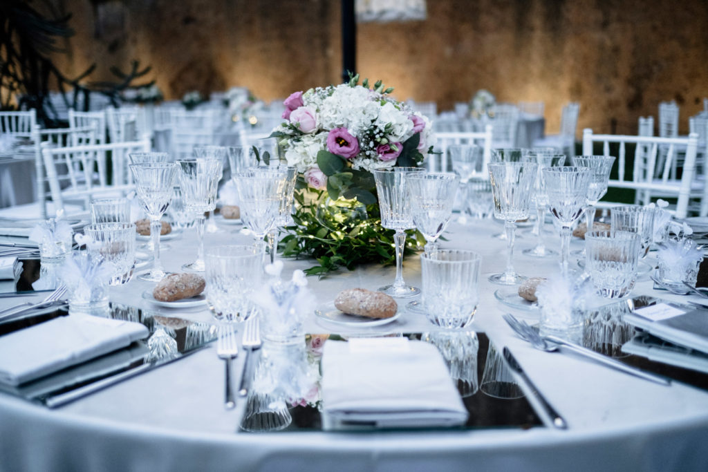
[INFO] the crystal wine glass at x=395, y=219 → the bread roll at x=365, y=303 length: 20 centimetres
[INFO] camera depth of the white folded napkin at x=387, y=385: 107 centimetres
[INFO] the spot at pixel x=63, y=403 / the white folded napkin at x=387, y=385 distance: 36 centimetres
